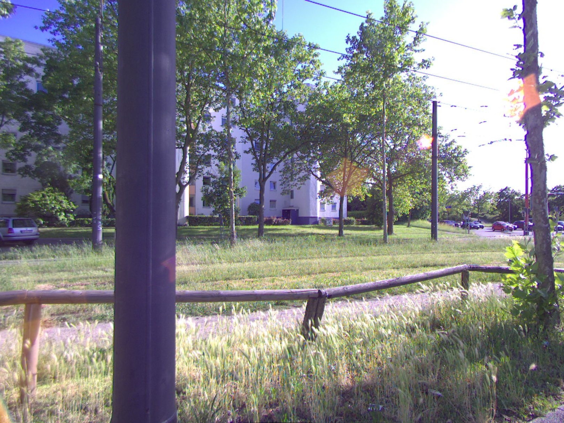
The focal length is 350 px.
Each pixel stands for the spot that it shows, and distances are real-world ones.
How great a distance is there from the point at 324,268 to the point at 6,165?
3938 centimetres

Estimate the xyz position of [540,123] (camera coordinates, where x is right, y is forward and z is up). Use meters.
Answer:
(3.28, 4.41, 1.07)

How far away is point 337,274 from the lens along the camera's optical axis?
8.21 m

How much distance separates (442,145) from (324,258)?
26.2 m

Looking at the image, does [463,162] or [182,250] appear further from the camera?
[463,162]

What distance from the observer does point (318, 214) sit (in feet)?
192

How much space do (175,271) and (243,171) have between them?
42837mm

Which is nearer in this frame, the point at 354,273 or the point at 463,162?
the point at 354,273

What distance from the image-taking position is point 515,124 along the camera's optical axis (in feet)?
15.0

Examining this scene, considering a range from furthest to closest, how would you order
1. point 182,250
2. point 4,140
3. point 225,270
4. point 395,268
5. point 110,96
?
point 4,140
point 182,250
point 395,268
point 225,270
point 110,96

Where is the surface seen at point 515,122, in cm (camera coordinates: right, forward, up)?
(306, 453, 111)

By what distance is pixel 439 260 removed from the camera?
11.0 metres

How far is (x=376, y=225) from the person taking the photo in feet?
160

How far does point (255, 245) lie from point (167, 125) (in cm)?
1097

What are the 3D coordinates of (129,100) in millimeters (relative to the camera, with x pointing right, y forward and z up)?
(-801, 1824, 556)

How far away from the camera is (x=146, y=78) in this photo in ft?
6.11

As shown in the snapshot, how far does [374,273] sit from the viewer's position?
8576 millimetres

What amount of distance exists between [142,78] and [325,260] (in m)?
8.88

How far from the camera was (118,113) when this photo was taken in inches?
71.0

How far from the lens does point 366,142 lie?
100 feet

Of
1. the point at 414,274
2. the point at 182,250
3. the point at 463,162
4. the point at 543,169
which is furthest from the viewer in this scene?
the point at 463,162

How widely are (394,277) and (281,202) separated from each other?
46586 millimetres

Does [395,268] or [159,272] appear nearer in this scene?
[159,272]
